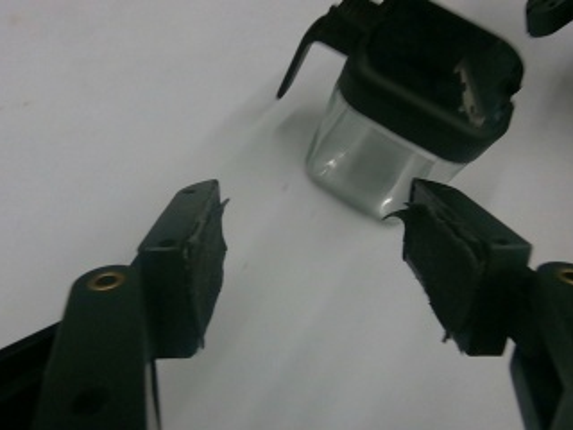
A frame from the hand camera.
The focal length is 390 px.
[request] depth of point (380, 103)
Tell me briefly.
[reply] Roughly 163 millimeters.
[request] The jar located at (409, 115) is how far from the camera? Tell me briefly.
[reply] The depth is 160 millimeters.
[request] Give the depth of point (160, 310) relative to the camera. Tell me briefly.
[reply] Around 78 millimeters.
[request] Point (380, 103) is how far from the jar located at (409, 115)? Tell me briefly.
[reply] Looks like 13 millimeters.
